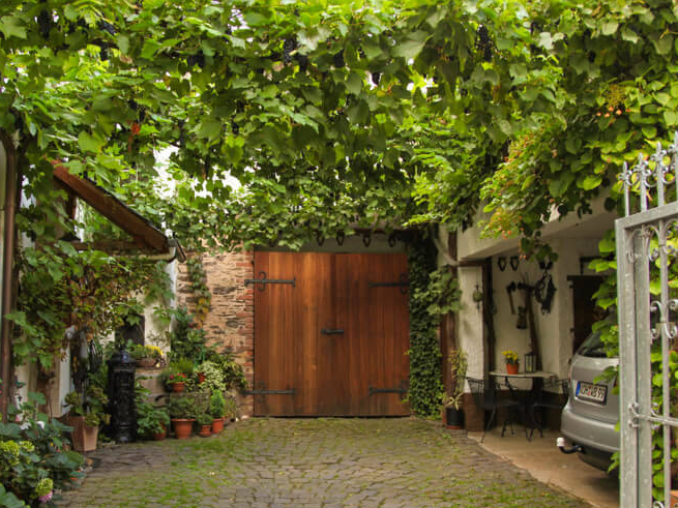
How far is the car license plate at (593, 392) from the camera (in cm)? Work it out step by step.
Endpoints: (575, 389), (607, 395)
Real span ≈ 24.1 cm
Apparent span = √((607 - 575)² + (395 - 389)²) = 33 px
Focal length ≈ 670 px
Depth = focal length × real span / apparent span = 670 × 24.1 / 33 = 489.3 cm
